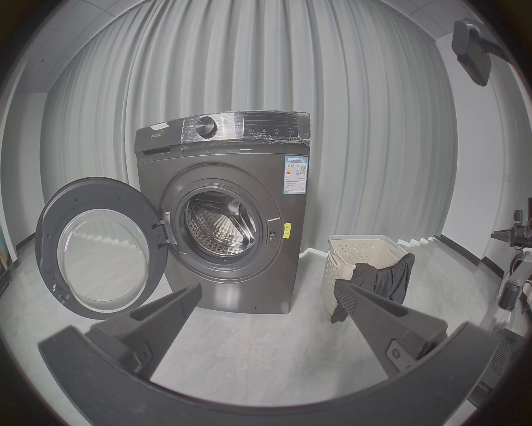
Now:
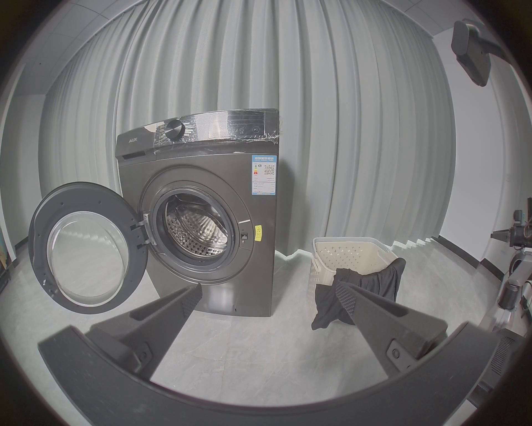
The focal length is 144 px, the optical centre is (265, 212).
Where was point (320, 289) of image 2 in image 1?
[339, 284]
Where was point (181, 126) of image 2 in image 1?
[214, 123]
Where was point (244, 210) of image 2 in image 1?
[274, 208]
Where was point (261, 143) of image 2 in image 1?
[294, 145]
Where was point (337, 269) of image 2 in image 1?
[357, 264]
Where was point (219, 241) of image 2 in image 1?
[235, 240]
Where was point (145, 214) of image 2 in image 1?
[167, 212]
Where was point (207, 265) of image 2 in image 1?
[230, 263]
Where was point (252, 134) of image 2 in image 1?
[286, 135]
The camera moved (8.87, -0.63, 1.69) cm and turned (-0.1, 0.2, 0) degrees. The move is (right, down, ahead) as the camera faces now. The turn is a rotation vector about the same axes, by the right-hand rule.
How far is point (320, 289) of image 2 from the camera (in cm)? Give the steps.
Match in image 1: (339, 284)
Lens distortion: too large to triangulate
Depth by eye ≈ 49.5 cm
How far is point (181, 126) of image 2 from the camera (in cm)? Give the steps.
Match in image 1: (214, 123)
Lens distortion: too large to triangulate
Depth by eye ≈ 32.8 cm
